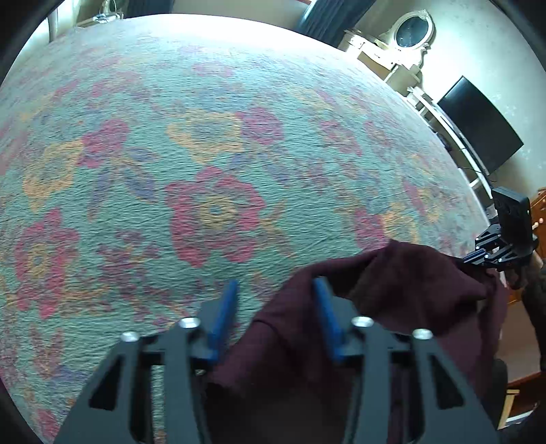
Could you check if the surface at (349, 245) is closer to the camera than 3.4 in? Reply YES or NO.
NO
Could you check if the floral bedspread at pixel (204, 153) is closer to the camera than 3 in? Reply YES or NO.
NO
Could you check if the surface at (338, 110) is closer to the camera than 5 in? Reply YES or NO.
NO
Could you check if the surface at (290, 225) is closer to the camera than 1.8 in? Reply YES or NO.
NO
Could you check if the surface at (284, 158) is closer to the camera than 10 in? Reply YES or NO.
YES
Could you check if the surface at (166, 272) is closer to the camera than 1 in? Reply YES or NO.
NO
